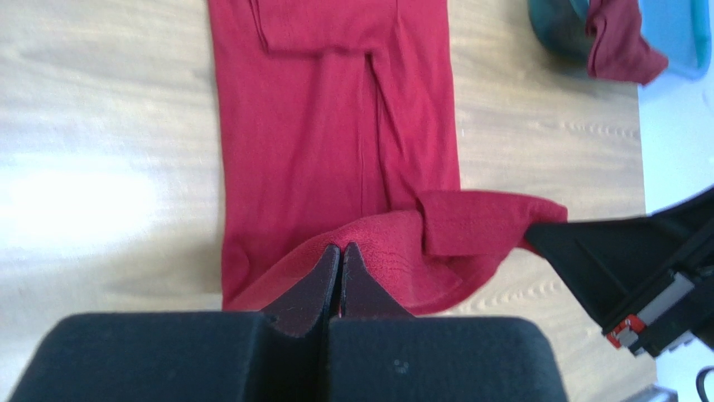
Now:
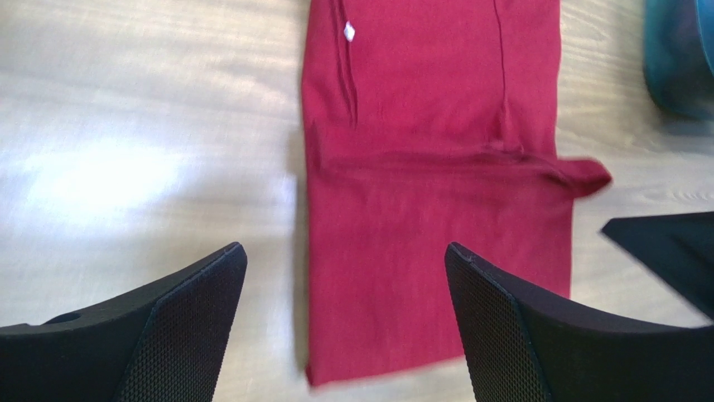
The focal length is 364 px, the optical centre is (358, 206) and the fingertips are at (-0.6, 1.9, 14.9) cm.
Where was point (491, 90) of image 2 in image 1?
[384, 6]
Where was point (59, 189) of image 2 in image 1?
out of view
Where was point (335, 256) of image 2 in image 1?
[249, 120]
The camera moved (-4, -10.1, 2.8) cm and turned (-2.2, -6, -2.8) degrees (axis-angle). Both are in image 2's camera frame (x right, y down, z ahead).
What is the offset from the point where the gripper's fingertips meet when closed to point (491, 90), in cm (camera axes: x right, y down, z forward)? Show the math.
Match in image 1: (384, 6)
Lens distortion: small
With the camera's turn undone = (384, 6) rotated by (2.2, 6, 2.8) degrees = (434, -13)
Disparity in y = -13 - 90 = -103 px
Pixels from centre = -13 - 206 = -219 px
Depth = (focal length · move down - pixels from centre · move ahead) / disparity = (364 · (-10.1) - (-219) · 2.8) / (-103) = (-3676.4 - (-613.2)) / (-103) = -3063.2 / (-103) = 29.7 cm
Right of the camera = (x - centre x) · depth / focal length = (491 - 358) · 29.7 / 364 = 10.9 cm
Down from the camera = (y - centre y) · depth / focal length = (90 - 206) · 29.7 / 364 = -9.5 cm
Offset = (right, down, depth) - fingertips = (10.9, -9.5, 29.7) - (-0.6, 1.9, 14.9) = (11.5, -11.4, 14.8) cm
If I closed now, would that point be between the fingertips? no
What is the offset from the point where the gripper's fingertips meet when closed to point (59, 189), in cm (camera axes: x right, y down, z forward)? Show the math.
Match in image 1: out of view, so can't triangulate
Estimated depth ≈ 19.2 cm
Right of the camera ≈ -16.0 cm
Down from the camera ≈ -0.9 cm
Offset = (right, down, depth) - fingertips = (-16.0, -0.9, 19.2) - (-0.6, 1.9, 14.9) = (-15.4, -2.8, 4.3) cm
If I closed now, would that point be between the fingertips? no
